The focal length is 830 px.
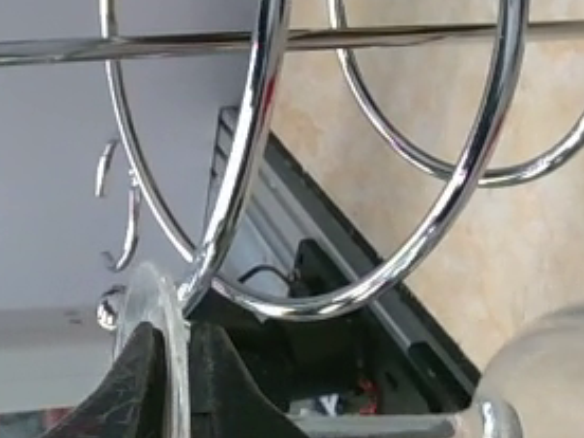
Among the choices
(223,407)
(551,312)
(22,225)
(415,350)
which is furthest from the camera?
(22,225)

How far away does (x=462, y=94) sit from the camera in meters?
0.49

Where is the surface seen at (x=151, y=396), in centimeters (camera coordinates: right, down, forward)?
(-1.8, 2.3, 10.4)

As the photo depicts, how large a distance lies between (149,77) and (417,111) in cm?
33.3

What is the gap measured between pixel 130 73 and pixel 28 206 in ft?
0.55

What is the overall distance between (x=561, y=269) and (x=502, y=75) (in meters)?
0.28

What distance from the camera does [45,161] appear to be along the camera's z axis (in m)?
0.78

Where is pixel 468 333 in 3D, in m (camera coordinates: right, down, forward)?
(0.104, 0.068, 0.504)

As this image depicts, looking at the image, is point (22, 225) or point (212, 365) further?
point (22, 225)

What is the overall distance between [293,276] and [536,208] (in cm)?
27.9

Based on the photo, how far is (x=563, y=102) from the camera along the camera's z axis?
41.9 cm

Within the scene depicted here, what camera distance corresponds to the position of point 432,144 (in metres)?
0.52

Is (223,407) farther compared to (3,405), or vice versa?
(3,405)

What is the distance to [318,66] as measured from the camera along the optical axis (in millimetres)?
643

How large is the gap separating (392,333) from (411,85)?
0.543 ft

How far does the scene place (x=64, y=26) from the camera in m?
0.71

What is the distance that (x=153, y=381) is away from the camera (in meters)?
0.11

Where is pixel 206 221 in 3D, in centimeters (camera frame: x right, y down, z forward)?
(-9.4, 0.2, 89.9)

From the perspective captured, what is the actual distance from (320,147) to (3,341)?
29.0cm

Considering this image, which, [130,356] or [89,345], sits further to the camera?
[89,345]

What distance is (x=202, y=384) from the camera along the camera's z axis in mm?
111

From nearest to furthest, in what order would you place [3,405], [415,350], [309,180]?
[3,405]
[415,350]
[309,180]

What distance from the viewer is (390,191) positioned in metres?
0.57
